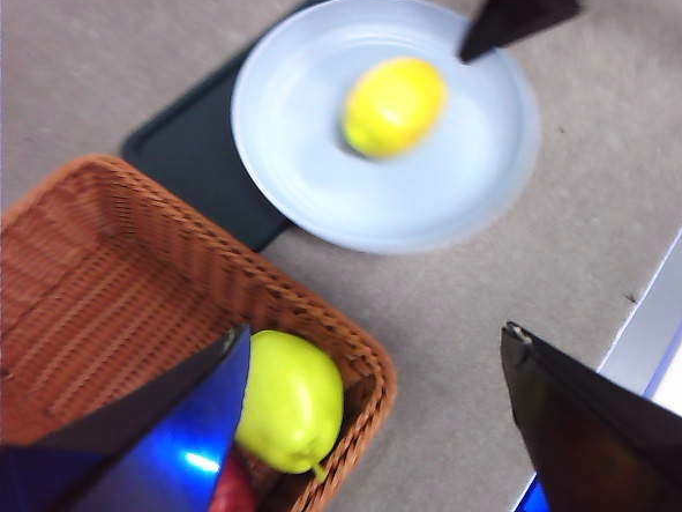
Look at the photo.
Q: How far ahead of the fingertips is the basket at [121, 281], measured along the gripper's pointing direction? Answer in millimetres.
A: 251
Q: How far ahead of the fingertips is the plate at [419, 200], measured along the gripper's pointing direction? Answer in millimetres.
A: 299
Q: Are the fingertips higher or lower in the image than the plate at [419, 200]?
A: lower
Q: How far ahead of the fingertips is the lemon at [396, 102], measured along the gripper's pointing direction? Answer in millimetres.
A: 278
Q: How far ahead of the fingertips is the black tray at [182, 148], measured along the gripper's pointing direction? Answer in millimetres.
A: 344
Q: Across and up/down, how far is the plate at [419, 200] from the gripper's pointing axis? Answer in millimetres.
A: right by 34; down by 52
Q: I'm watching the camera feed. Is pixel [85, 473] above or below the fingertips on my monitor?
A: below
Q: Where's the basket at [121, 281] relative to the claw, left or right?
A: left
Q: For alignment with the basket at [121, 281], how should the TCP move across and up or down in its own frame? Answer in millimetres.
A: left by 196; down by 103
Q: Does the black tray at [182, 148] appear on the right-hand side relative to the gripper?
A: no
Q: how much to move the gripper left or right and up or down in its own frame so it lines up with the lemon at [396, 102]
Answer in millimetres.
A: right by 13; up by 29
